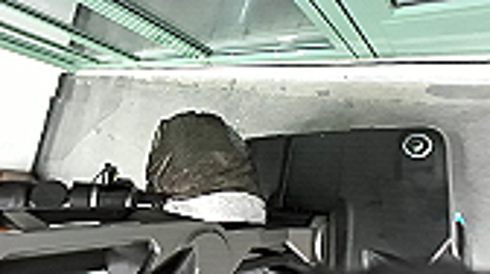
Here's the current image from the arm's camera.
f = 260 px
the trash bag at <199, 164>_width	24.1 centimetres.
